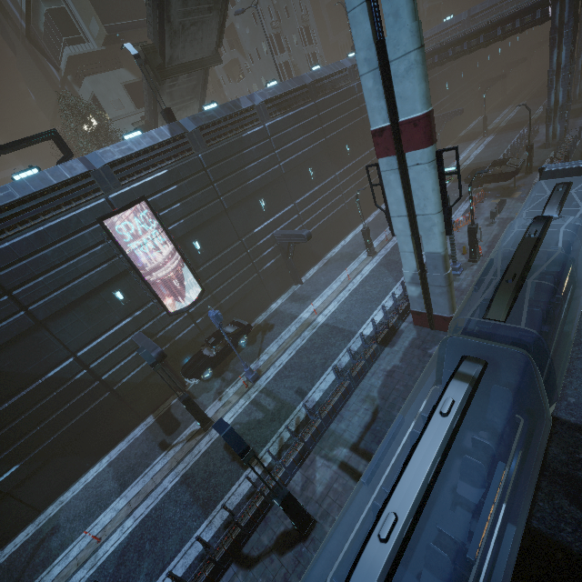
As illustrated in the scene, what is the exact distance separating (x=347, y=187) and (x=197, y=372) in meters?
21.6

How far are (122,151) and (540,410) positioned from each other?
69.5 feet

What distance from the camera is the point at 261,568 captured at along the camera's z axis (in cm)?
983

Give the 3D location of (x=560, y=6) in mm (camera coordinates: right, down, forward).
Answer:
(22165, -23361, 23922)

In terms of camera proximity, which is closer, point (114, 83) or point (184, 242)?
point (184, 242)

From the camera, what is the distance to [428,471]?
5.75 metres

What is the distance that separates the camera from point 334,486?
11.1 metres

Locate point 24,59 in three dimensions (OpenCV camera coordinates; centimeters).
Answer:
(-3353, -2908, 3656)

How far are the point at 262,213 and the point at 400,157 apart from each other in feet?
42.2

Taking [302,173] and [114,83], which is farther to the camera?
[114,83]

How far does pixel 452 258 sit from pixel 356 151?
16.2 m

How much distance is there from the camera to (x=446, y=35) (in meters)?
38.7

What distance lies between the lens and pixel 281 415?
575 inches

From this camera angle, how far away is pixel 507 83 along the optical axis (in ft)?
185

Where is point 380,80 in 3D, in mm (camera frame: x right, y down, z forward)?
(3066, -7206, 9961)

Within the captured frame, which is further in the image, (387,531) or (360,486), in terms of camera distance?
(360,486)

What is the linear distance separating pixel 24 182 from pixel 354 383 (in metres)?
18.3

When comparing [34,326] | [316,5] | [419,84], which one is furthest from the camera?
[316,5]

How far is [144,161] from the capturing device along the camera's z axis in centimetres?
1673

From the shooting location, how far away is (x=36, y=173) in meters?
14.1

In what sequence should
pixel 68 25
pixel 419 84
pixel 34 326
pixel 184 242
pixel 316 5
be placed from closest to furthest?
pixel 419 84 < pixel 34 326 < pixel 184 242 < pixel 68 25 < pixel 316 5

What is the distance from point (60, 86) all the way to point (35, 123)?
167ft

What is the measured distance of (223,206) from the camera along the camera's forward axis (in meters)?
19.7
